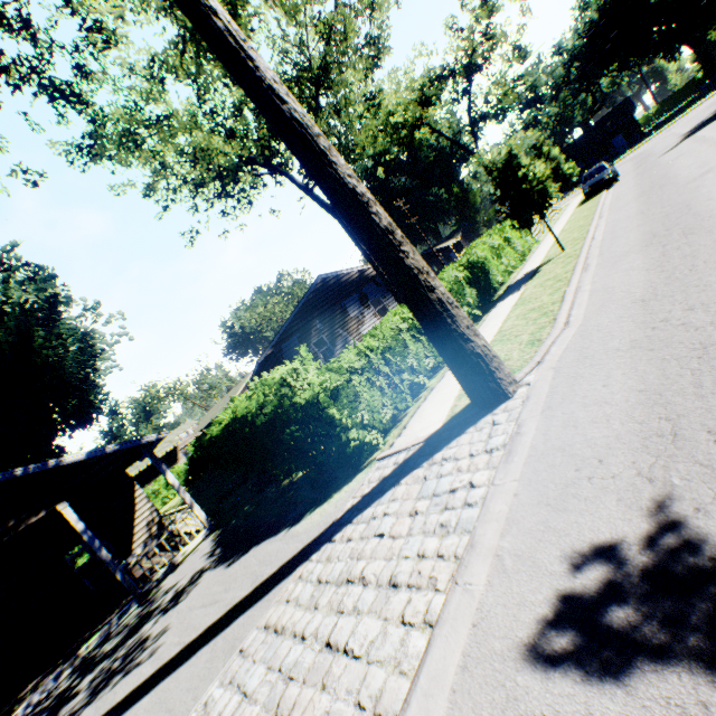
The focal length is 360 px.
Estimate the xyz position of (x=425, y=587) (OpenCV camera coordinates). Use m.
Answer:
(0.69, 2.35, 3.66)

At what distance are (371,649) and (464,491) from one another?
2.05 m

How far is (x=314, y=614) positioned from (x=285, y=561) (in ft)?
7.22

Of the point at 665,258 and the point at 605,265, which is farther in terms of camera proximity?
the point at 605,265

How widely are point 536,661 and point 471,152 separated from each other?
3780 cm

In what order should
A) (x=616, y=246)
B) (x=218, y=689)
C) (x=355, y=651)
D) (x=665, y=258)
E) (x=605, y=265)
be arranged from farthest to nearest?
(x=616, y=246), (x=605, y=265), (x=665, y=258), (x=218, y=689), (x=355, y=651)

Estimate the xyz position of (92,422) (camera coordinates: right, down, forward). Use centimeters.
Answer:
(-1768, 428, 2383)

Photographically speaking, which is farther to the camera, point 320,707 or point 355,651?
point 355,651

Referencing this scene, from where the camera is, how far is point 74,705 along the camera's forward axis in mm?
6973

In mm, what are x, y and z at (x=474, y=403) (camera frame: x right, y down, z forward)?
(2109, 817, 6457)

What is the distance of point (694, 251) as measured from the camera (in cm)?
657

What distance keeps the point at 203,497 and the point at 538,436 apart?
70.8 ft

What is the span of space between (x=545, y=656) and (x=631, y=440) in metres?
2.23

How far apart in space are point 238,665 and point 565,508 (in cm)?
449

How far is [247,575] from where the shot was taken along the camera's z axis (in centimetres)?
696

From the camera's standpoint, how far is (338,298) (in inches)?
936

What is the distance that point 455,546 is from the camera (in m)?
3.89

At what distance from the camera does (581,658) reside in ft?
7.53

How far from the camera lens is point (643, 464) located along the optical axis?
325 cm

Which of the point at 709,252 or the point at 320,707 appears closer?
the point at 320,707

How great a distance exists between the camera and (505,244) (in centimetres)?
1872

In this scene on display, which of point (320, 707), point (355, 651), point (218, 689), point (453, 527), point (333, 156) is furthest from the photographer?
point (333, 156)

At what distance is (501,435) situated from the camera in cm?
526
